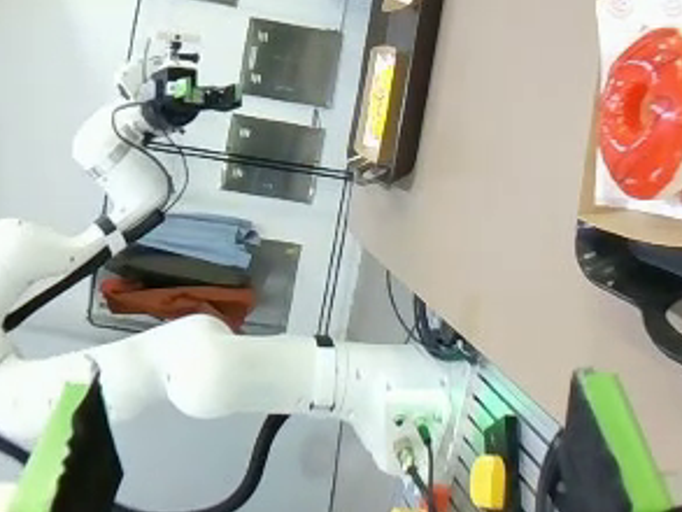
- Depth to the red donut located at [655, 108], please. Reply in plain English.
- 40 centimetres from the camera.
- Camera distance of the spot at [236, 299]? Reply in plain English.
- I'd say 437 centimetres.
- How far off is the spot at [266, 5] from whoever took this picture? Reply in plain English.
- Looks like 418 centimetres.
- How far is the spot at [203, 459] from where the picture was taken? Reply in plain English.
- It's about 439 centimetres away.
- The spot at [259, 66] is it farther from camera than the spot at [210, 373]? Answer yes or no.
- yes
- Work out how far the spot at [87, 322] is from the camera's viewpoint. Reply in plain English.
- 431 centimetres, roughly.
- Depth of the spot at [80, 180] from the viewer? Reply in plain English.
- The depth is 422 centimetres.
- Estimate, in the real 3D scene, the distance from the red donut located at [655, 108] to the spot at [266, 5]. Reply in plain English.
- They're about 400 centimetres apart.
